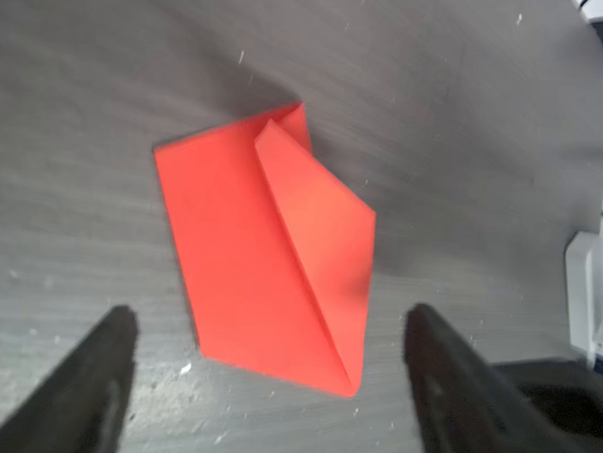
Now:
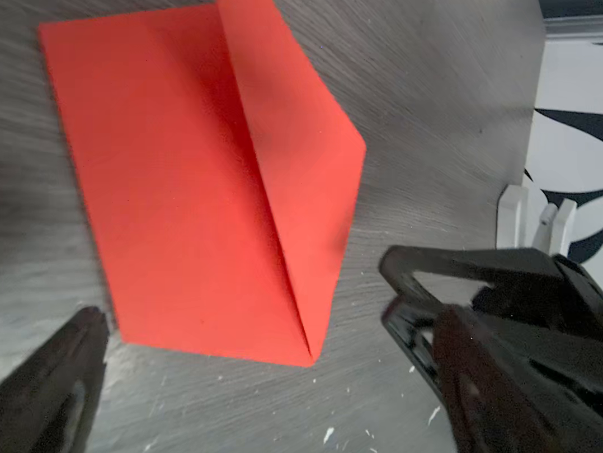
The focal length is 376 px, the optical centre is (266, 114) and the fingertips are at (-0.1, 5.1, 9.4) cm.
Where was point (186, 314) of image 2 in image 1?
[245, 339]
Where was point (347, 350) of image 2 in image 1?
[389, 387]
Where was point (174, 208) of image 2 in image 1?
[235, 261]
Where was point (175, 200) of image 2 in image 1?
[236, 255]
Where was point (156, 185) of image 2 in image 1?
[223, 245]
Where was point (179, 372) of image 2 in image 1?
[241, 384]
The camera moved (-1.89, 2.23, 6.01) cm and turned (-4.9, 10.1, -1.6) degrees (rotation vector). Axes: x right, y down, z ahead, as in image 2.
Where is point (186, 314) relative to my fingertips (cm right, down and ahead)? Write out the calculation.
Same point in image 1: (245, 339)
Lens distortion: small, but non-square pixels can throw off triangulation
Depth ≈ 15.0 cm
Right of the camera ≈ -3.2 cm
Down from the camera ≈ 7.5 cm
From the fingertips = (right, down, depth) − fingertips = (-3.2, 7.5, 15.0) − (-0.1, 5.1, 9.4) = (-3.1, 2.4, 5.6) cm
Would closing now pinch that exact spot? no
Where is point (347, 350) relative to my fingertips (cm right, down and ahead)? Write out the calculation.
Same point in image 1: (389, 387)
Lens distortion: small
Without the rotation = (389, 387) rotated by (4.9, -10.1, 1.6) degrees = (308, 334)
Shift in x = 308 − 347 = -39 px
Pixels from centre = 308 − 266 = 42 px
Depth = (focal length × move right − pixels from centre × move ahead) / shift = (376 × (-1.89) − 42 × 6.01) / (-39) = (-710.64 − 252.42) / (-39) = -963.06 / (-39) = 24.7 cm
Right of the camera ≈ 5.3 cm
Down from the camera ≈ 14.5 cm
From the fingertips = (right, down, depth) − fingertips = (5.3, 14.5, 24.7) − (-0.1, 5.1, 9.4) = (5.4, 9.4, 15.3) cm
Would closing now pinch that exact spot? no
